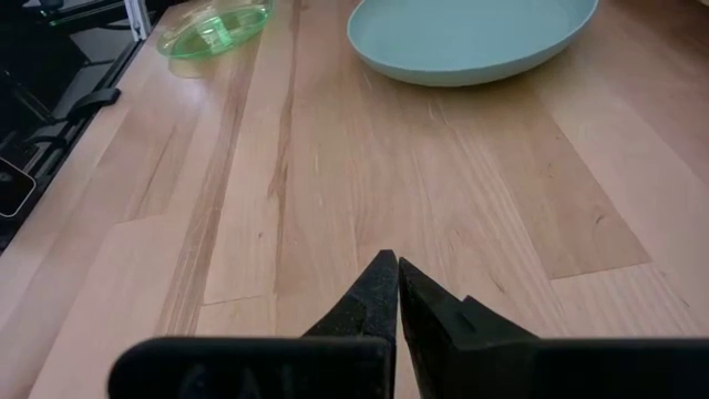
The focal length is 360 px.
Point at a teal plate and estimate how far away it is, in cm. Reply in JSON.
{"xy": [432, 42], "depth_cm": 31.9}
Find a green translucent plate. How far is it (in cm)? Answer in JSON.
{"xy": [223, 22], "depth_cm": 47.5}
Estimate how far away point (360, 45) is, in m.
0.31
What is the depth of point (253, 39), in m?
0.42
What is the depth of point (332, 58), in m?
0.35
